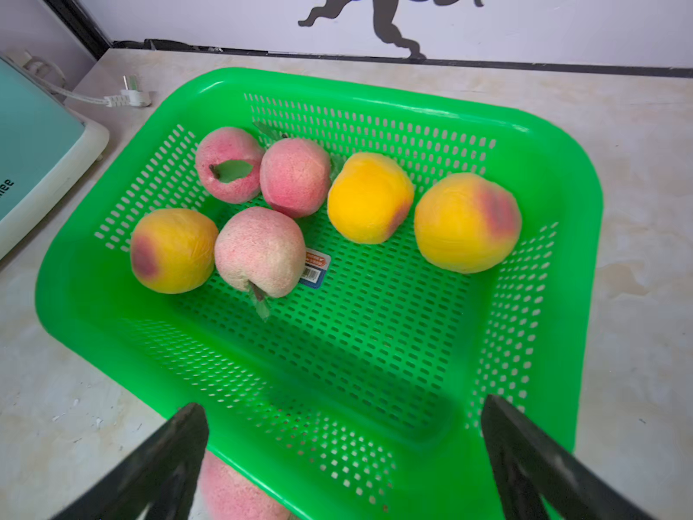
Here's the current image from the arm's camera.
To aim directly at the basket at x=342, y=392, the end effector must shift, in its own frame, down.
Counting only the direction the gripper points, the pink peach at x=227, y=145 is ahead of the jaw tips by 24 cm.
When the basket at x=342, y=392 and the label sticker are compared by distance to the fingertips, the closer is the basket.
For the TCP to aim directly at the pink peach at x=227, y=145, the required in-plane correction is 12 cm left and 5 cm up.
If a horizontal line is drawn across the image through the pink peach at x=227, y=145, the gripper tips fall below it.
